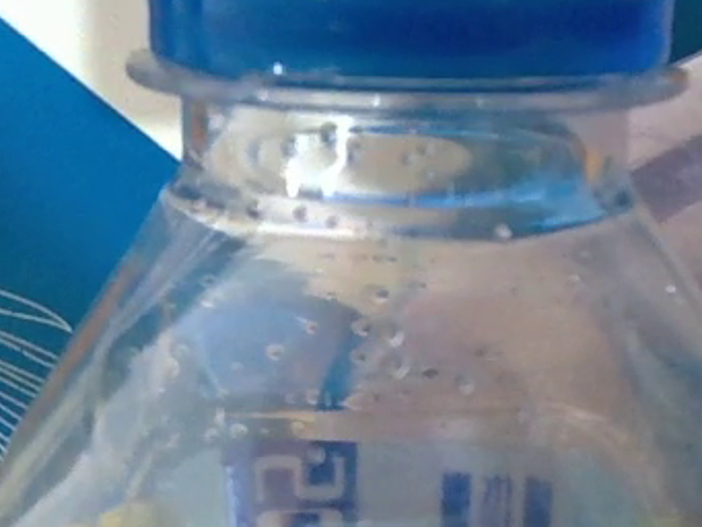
Q1. From the camera, how far is the spot at (95,225)? I need it in cm. Return JSON.
A1. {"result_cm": 43.3}

Q2. what is distance of the spot at (676,122) to the camera
I need it in cm. Return JSON.
A2. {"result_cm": 25.9}

Q3. Checking: how far is the spot at (19,95) from my camera right now? I need it in cm. Return JSON.
A3. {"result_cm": 38.4}

Q4. Quick one: depth of the spot at (42,202)? I need it in cm. Return JSON.
A4. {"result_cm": 42.2}

Q5. How far does the spot at (95,225) sit from the spot at (676,122)? I need it in cm. Return JSON.
A5. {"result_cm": 29.8}

Q6. Measure the straight-line distance from the spot at (19,95) to the spot at (42,202). I need it in cm. Return JSON.
A6. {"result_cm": 6.1}

